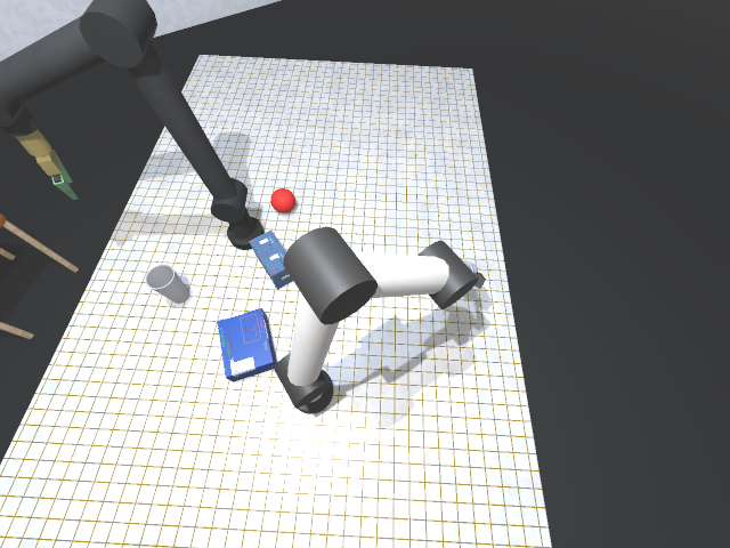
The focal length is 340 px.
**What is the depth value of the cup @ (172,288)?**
~827 mm

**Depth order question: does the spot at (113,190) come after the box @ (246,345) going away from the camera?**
yep

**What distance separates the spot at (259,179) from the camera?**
~1112 mm

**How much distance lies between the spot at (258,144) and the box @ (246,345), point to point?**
~743 mm

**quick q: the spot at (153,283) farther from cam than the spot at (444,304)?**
yep

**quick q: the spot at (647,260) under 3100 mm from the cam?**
yep

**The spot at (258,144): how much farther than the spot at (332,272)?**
~837 mm

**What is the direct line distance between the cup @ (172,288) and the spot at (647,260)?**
~2377 mm

